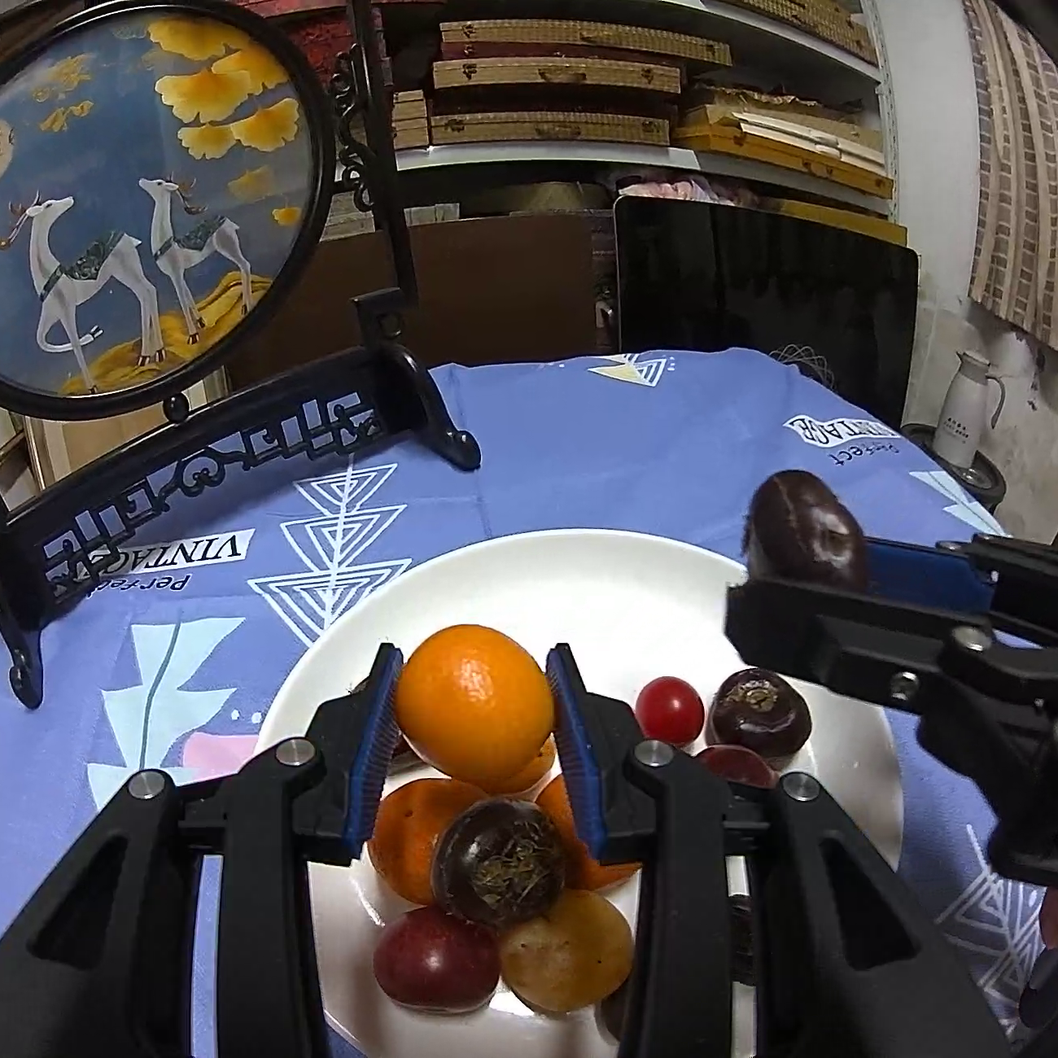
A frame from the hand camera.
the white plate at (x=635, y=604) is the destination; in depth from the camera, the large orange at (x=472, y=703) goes farther
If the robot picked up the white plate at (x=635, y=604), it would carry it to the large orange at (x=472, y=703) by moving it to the left in the frame.
